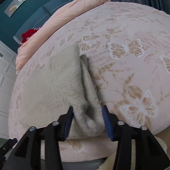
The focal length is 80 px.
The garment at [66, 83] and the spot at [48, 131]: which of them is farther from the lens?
the garment at [66, 83]
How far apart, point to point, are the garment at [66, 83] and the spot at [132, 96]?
roughly 12.6 centimeters
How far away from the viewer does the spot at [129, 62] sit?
roughly 17.0 centimeters
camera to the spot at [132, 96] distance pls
roughly 13.6 centimeters
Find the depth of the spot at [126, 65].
roughly 17.2 centimeters
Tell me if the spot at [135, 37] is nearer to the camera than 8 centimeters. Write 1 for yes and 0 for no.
0
